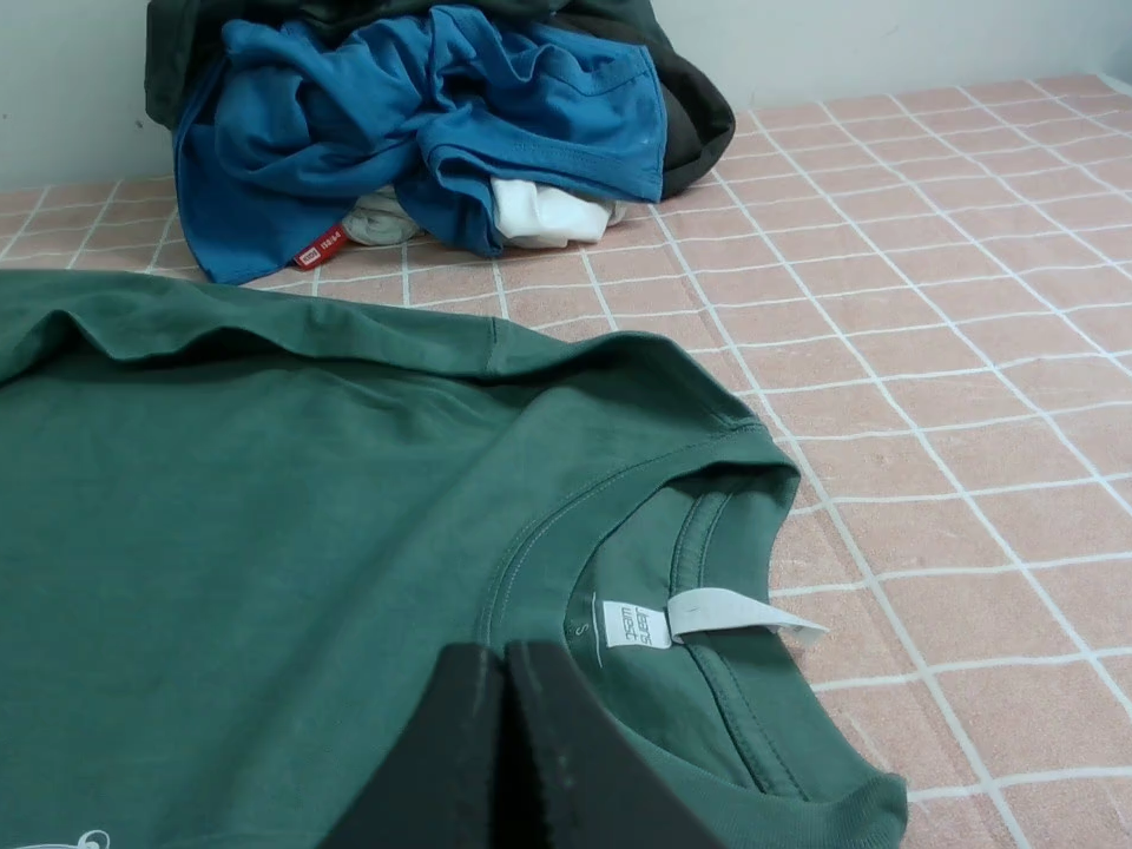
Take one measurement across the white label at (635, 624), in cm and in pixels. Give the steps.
Real size ≈ 2.0 cm
Edges: (604, 623), (666, 626)
Size in the image = √((666 - 604)² + (626 - 623)²) = 62 px
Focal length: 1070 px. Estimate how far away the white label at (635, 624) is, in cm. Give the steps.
Distance = focal length × real size / size in the image = 1070 × 2.0 / 62 = 34.5 cm
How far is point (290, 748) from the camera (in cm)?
30.1
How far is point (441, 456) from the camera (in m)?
0.429
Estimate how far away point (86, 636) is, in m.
0.357
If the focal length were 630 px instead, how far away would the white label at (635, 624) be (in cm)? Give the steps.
Distance = focal length × real size / size in the image = 630 × 2.0 / 62 = 20.3 cm
